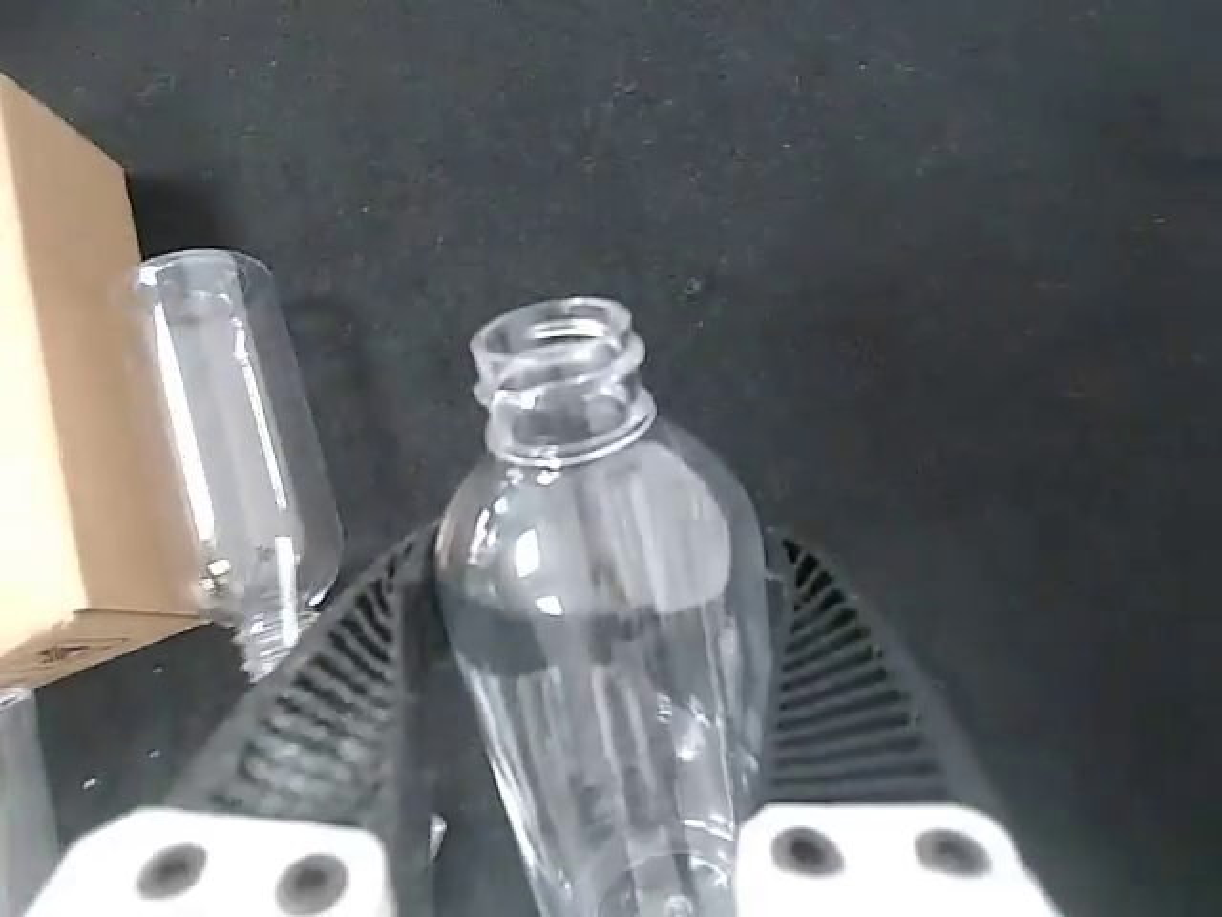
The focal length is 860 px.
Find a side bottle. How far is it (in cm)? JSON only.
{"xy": [231, 461], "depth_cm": 21.7}
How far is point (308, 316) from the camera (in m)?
0.26
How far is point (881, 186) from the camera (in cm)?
23.4
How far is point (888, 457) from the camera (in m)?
0.22
